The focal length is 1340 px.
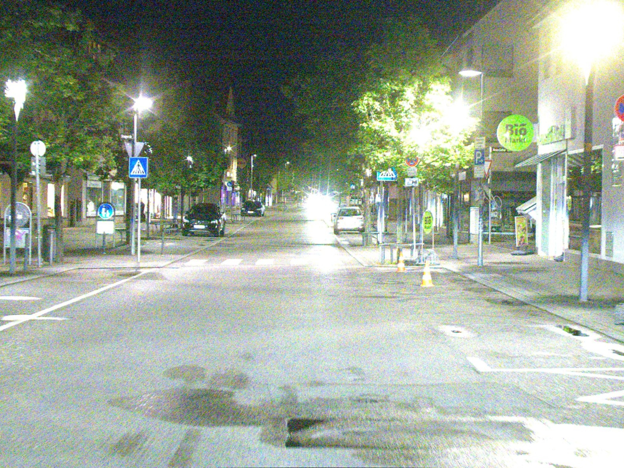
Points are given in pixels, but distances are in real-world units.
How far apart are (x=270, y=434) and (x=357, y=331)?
7.93 meters

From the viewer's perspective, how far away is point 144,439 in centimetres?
924

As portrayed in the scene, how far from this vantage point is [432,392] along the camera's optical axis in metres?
11.3

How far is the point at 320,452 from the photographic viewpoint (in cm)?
867

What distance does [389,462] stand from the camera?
324 inches

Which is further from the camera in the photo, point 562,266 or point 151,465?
point 562,266

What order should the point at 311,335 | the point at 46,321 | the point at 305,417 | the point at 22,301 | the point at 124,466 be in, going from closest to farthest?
the point at 124,466, the point at 305,417, the point at 311,335, the point at 46,321, the point at 22,301

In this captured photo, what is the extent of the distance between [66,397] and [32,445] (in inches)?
85.8

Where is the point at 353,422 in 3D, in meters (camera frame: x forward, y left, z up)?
(9.94, -0.31, -1.39)

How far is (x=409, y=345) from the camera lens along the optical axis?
1556 centimetres

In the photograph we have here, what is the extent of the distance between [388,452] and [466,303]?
1377cm

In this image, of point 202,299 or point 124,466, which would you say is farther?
point 202,299

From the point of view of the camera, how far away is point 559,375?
41.6ft

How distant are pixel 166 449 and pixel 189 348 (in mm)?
6637

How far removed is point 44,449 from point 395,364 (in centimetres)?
559

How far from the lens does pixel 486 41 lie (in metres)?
57.0

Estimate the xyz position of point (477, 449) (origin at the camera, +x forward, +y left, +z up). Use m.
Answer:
(8.81, -1.09, -1.41)

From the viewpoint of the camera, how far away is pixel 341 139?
53695 millimetres

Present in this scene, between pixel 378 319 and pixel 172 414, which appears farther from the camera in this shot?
pixel 378 319

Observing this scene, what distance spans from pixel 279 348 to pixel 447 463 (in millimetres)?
6988

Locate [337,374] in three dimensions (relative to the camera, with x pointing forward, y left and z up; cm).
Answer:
(1278, -24, -133)

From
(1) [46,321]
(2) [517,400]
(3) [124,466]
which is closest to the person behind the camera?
(3) [124,466]

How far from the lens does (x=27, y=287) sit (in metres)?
26.0
